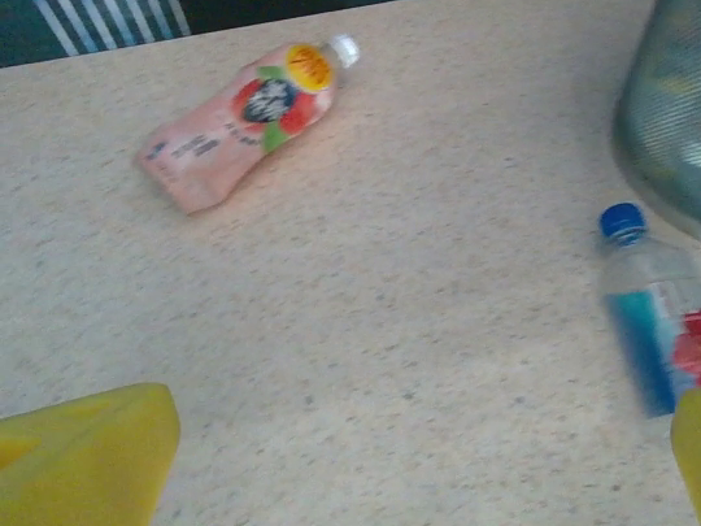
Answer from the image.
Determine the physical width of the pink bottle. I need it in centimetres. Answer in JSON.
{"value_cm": 6.2}
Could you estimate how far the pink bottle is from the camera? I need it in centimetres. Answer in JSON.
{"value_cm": 39.1}
